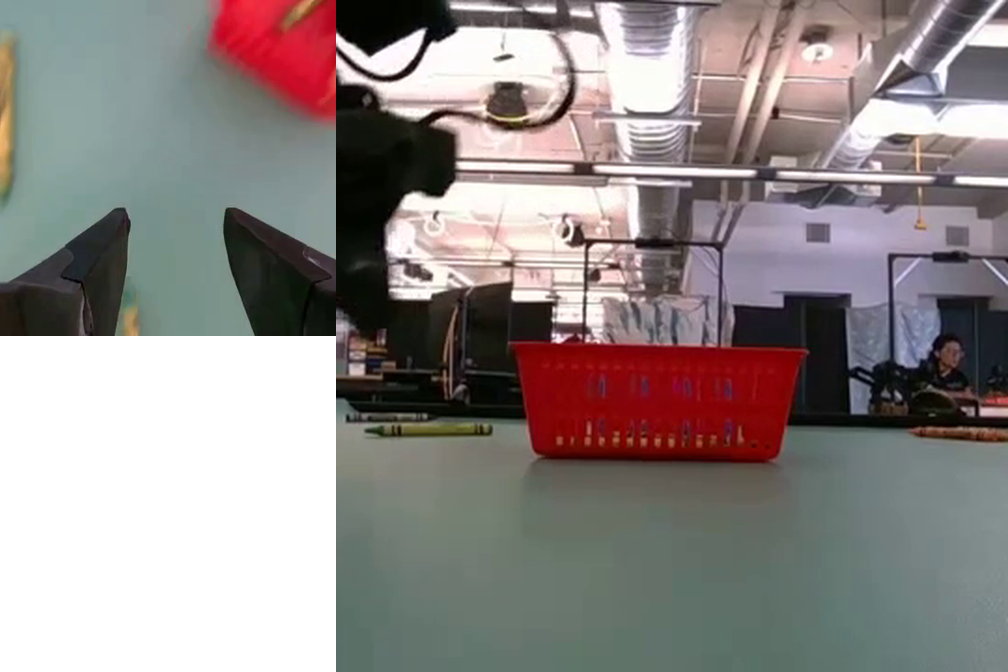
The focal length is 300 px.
Which one, up or down in the camera frame, makes the tool point straight at the red basket located at x=323, y=47? Reply in plain English. -> Shift up, then it points at the red basket located at x=323, y=47.
If I wanted my jaws lined up with the red basket located at x=323, y=47, how far would I slide sideways? In centimetres, please. Reply in plain English. -> It comes to 10.8 cm to the right.
How far forward, along the gripper's axis, is the red basket located at x=323, y=47 from the tips of the jaws? In centimetres, please. Reply in plain English. -> Around 12.4 cm to go.
